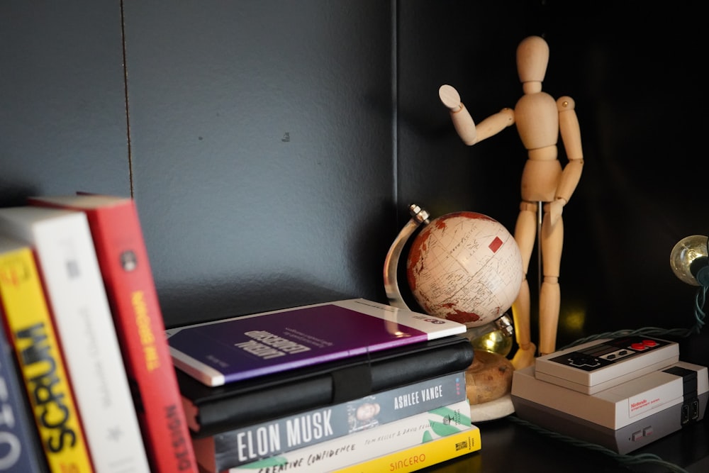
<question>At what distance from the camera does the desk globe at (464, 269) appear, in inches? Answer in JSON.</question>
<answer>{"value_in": 29.1}</answer>
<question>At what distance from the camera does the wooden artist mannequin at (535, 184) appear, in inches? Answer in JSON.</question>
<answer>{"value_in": 32.5}</answer>
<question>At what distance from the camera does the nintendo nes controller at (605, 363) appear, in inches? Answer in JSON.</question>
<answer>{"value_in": 28.7}</answer>
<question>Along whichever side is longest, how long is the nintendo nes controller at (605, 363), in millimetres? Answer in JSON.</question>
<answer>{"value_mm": 115}</answer>
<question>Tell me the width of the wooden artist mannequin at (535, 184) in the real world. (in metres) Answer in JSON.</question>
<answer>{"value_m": 0.102}</answer>
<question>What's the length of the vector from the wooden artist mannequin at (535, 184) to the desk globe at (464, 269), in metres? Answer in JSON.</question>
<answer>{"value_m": 0.133}</answer>
